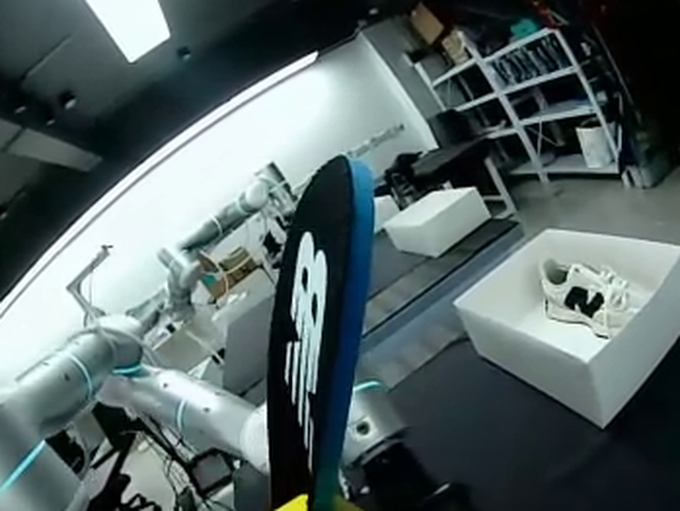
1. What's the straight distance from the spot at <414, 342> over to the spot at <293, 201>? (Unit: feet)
Approximately 2.8 ft
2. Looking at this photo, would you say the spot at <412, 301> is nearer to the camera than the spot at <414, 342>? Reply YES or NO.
NO
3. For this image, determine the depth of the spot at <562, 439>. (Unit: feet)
Approximately 1.7 ft
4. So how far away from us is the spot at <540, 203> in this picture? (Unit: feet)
Approximately 11.5 ft
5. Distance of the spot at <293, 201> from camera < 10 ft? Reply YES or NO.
YES
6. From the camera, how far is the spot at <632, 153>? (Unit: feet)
Approximately 8.6 ft
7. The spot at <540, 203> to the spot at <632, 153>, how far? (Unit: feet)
Approximately 3.5 ft
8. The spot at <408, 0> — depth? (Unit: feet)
Approximately 14.1 ft
